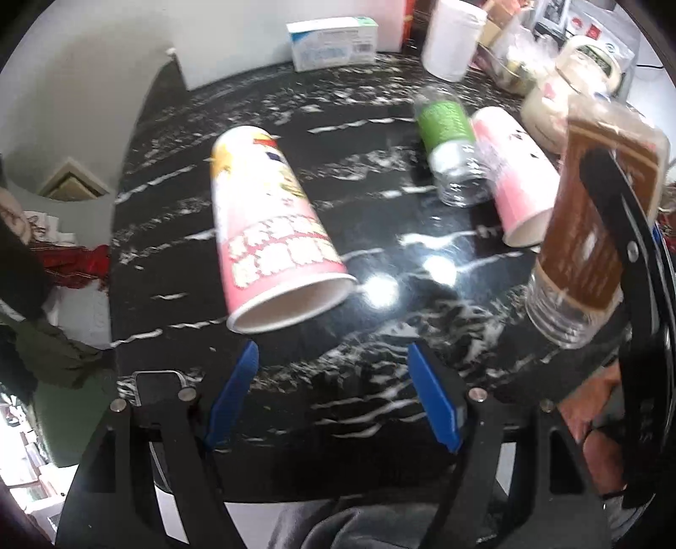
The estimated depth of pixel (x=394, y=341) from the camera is 0.21 m.
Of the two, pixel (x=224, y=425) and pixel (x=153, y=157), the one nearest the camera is pixel (x=224, y=425).
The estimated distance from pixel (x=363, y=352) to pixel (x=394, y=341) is 0.03 m.
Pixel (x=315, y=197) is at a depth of 0.24 m.
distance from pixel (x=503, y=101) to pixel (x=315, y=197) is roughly 0.35 m
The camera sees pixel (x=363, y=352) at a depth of 0.20 m.
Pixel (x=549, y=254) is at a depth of 0.09 m.
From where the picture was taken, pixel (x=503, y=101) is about 0.28 m away.
